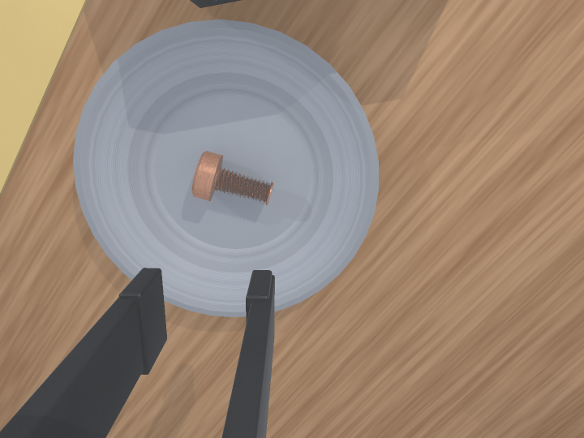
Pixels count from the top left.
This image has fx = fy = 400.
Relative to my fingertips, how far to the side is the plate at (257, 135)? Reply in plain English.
The sideways correction needed to align the end effector with the plate is 0.8 centimetres right.

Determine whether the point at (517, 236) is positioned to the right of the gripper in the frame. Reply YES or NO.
YES.

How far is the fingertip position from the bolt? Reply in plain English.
Measured from the fingertips, the bolt is 7.7 centimetres away.

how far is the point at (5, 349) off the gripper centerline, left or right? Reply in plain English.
Relative to the jaws, the side-to-side position of the point at (5, 349) is 14.7 centimetres left.

